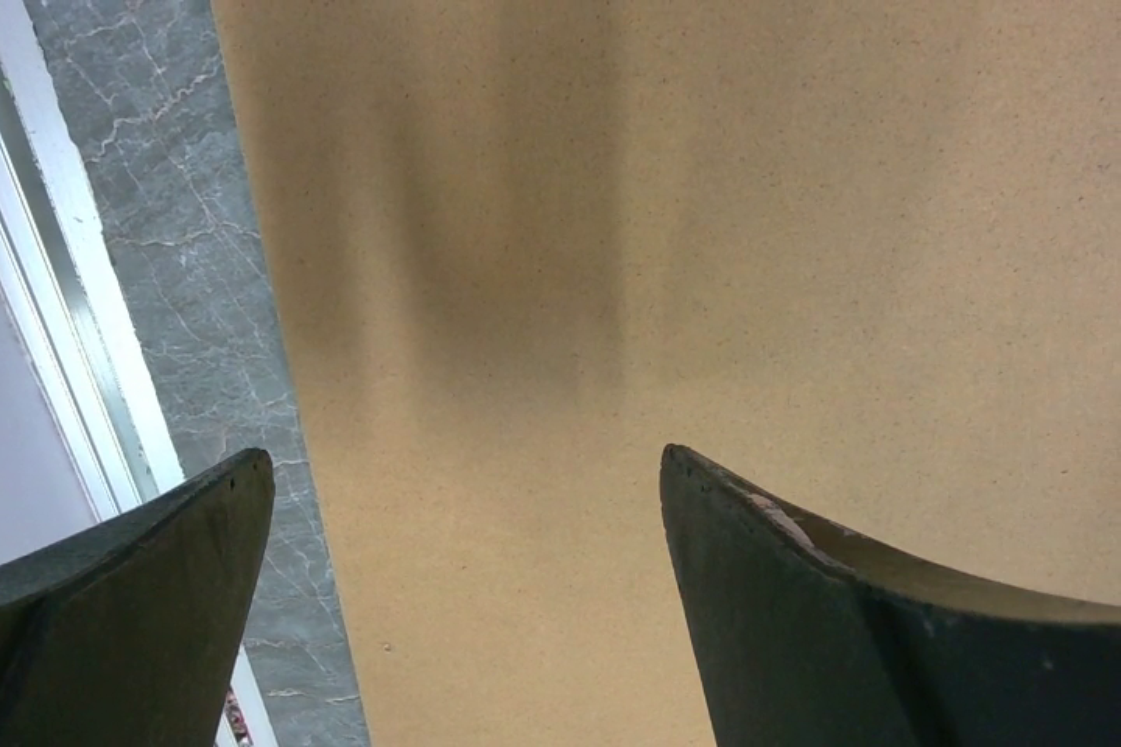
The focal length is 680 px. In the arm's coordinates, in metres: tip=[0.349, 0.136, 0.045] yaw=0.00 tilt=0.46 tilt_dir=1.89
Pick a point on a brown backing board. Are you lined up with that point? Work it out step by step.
Brown backing board: pixel (724, 226)
Going straight down, the gripper lands at: (483, 390)
Gap right in the picture ≈ 0.055 m
Gap up in the picture ≈ 0.046 m
Picture right, in the arm's axes = (cos(yaw), sin(yaw)) = (cos(0.00), sin(0.00)) = (1.000, 0.000)
Picture up, in the arm's axes = (-sin(yaw), cos(yaw)) = (0.000, 1.000)
Move = gap right * picture right + gap up * picture up = 0.055 * (1.000, 0.000) + 0.046 * (0.000, 1.000) = (0.055, 0.046) m
New position = tip + move = (0.349, 0.136) + (0.055, 0.046) = (0.404, 0.182) m
Distance to move = sqrt(0.055^2 + 0.046^2) = 0.072 m
Lined up (within 0.02 m)? 0.072 >= 0.02, so no
